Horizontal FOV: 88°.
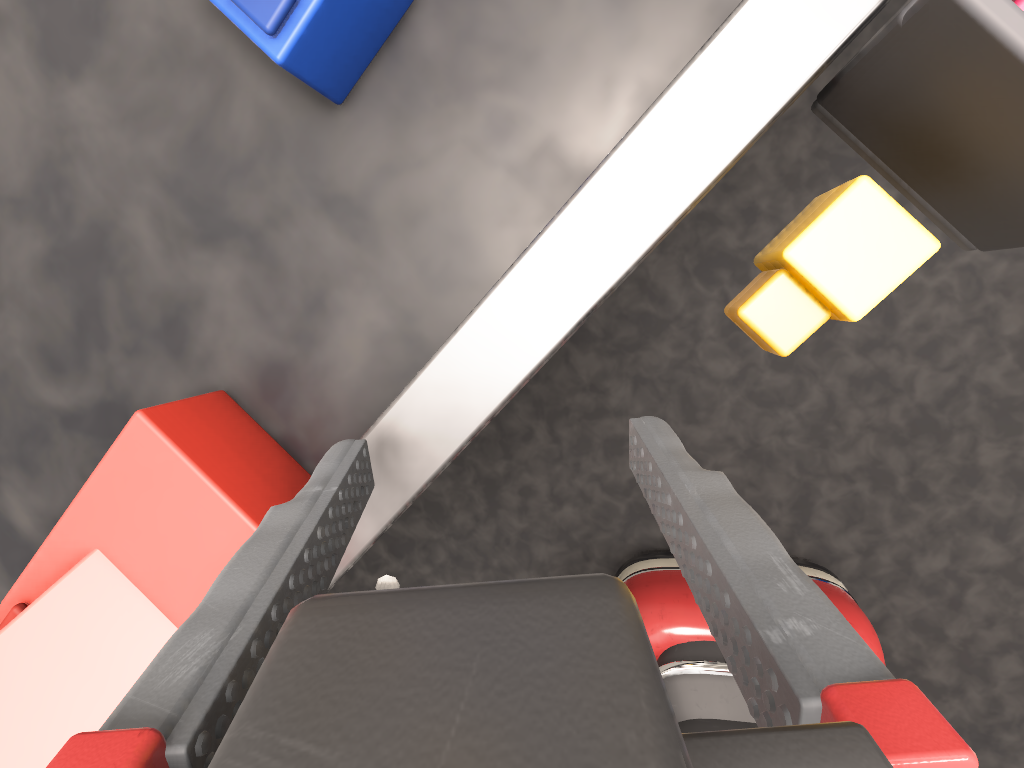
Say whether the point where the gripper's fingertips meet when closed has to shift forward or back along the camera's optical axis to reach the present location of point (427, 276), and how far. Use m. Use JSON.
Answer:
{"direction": "forward", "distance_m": 0.043}

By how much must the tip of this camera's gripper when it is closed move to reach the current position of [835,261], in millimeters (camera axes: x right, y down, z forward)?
(89, -54, -27)

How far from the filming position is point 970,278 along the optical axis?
3.022ft

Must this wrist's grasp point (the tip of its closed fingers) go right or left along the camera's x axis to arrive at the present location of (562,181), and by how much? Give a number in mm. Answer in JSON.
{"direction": "right", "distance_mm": 22}

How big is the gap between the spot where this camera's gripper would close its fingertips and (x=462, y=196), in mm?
100

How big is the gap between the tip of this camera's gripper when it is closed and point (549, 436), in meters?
0.953

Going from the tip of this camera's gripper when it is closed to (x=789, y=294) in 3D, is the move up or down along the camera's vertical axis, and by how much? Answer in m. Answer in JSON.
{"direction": "up", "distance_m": 0.047}

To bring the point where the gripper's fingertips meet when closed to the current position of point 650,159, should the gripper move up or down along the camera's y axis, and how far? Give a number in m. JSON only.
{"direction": "up", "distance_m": 0.089}

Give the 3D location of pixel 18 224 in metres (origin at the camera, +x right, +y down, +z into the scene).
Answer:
(-0.226, -0.073, 0.243)

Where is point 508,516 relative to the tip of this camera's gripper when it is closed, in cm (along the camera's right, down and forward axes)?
(-0.4, 26.8, 99.2)

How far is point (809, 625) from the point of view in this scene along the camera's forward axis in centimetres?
8.0

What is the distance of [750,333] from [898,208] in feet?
0.156

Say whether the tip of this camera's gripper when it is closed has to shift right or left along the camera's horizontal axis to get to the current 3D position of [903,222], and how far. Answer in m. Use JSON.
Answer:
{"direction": "right", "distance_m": 0.104}

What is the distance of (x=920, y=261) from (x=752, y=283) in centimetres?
4.2

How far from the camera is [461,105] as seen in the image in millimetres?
197

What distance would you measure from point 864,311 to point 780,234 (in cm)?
3.9

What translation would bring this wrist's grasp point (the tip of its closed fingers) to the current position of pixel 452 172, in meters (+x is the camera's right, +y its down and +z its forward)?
(-0.019, -0.102, 0.034)

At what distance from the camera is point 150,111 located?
8.70 inches

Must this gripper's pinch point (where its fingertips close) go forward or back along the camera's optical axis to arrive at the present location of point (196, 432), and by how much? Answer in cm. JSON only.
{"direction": "forward", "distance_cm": 3.7}

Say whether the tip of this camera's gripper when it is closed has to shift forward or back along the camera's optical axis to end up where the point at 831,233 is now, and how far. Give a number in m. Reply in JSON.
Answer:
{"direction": "back", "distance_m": 0.028}
